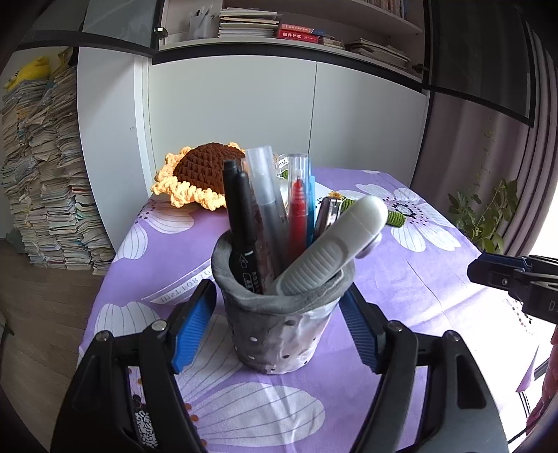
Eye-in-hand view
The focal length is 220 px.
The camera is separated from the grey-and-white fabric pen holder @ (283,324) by 3.4 in.
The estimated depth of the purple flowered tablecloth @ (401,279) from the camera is 8.7 in.
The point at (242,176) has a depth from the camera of 3.5 in.
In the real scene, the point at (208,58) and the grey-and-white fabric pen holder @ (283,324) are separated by 26.5 in, point to point.
